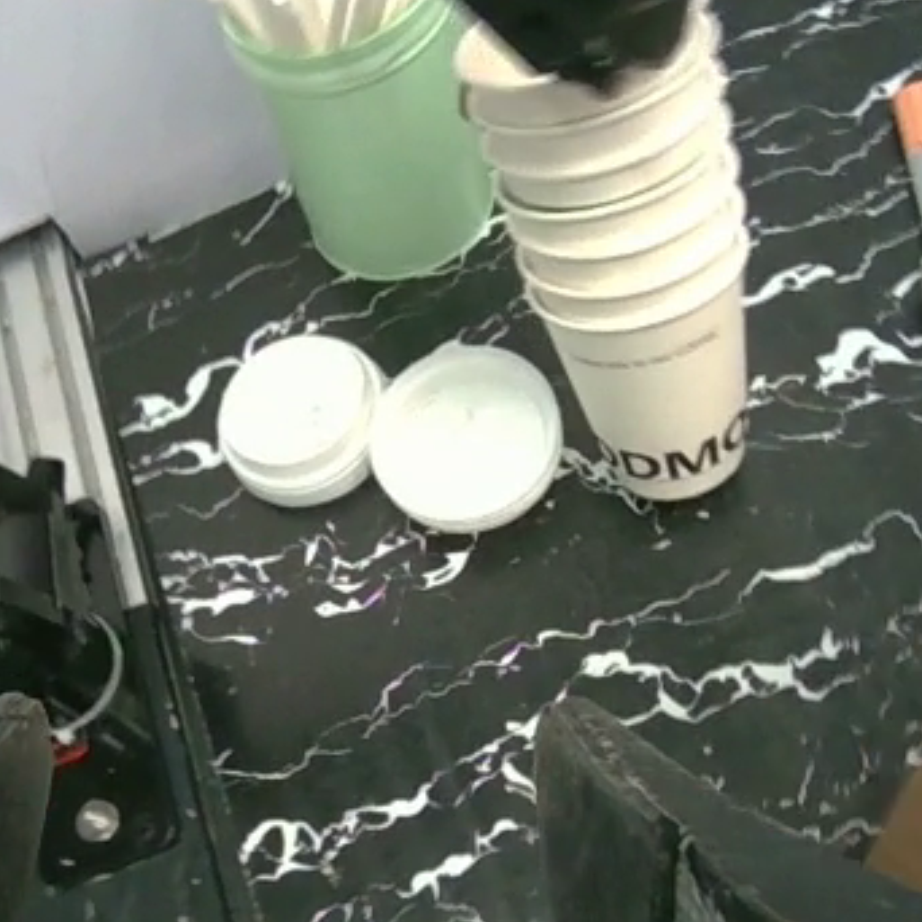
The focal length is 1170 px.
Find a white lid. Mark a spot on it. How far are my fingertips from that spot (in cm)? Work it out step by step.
Where the fingertips would meet: at (282, 719), depth ≈ 14.9 cm
White lid: at (465, 419), depth ≈ 56.2 cm
Forward = object depth - fingertip depth = 56.2 - 14.9 = 41.3 cm
Right of the fingertips ≈ 6.6 cm
Down from the fingertips ≈ -9.5 cm
Total distance = sqrt(forward^2 + right^2 + down^2) = sqrt(41.3^2 + 6.6^2 + (-9.5)^2) = 42.9 cm
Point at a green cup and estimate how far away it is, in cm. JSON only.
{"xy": [386, 163], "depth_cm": 57.0}
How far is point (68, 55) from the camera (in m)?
0.626
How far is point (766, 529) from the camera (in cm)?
53.2
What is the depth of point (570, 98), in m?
0.374
